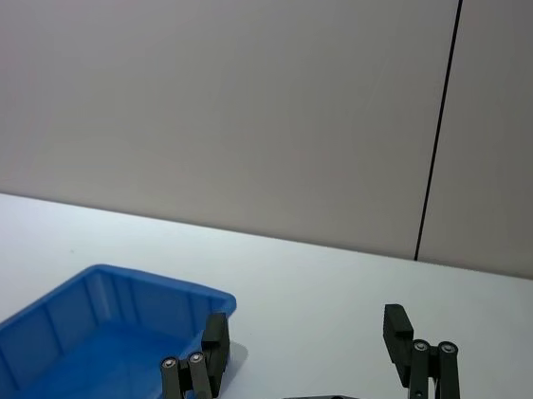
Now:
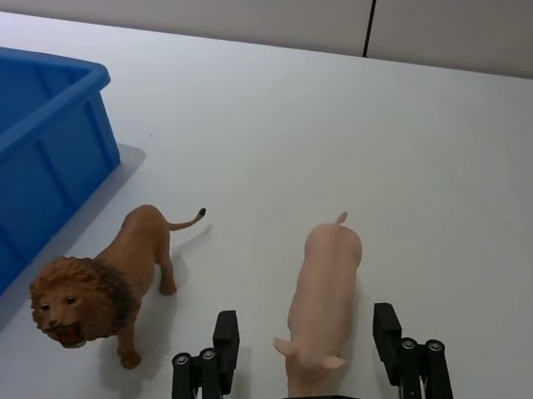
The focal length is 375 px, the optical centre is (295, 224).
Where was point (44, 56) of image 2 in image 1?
[194, 286]
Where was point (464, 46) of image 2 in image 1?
[500, 256]
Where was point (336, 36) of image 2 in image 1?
[392, 244]
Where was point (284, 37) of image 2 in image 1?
[350, 242]
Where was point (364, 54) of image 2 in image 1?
[416, 256]
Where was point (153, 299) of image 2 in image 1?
out of view
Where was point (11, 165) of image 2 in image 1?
hidden
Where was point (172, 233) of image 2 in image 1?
out of view
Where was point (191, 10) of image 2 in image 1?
[280, 222]
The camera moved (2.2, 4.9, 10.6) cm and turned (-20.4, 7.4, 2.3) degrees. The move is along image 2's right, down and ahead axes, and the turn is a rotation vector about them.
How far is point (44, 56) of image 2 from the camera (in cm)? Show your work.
In image 1: (194, 286)
Lens distortion: small
Without the rotation = (194, 286) rotated by (20.4, -7.4, -2.3) degrees = (139, 156)
Parallax in y = 156 - 56 = 100 px
Pixels from centre = 156 - 224 = -68 px
Depth = (focal length × move down - pixels from centre × move ahead) / parallax = (375 × 4.9 - (-68) × 10.6) / 100 = (1837.5 - (-720.8)) / 100 = 2558.3 / 100 = 25.6 cm
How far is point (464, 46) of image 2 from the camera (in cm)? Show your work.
In image 1: (500, 256)
Lens distortion: small
Without the rotation = (500, 256) rotated by (20.4, -7.4, -2.3) degrees = (445, 115)
Parallax in y = 115 - 46 = 69 px
Pixels from centre = 115 - 224 = -109 px
Depth = (focal length × move down - pixels from centre × move ahead) / parallax = (375 × 4.9 - (-109) × 10.6) / 69 = (1837.5 - (-1155.4)) / 69 = 2992.9 / 69 = 43.4 cm
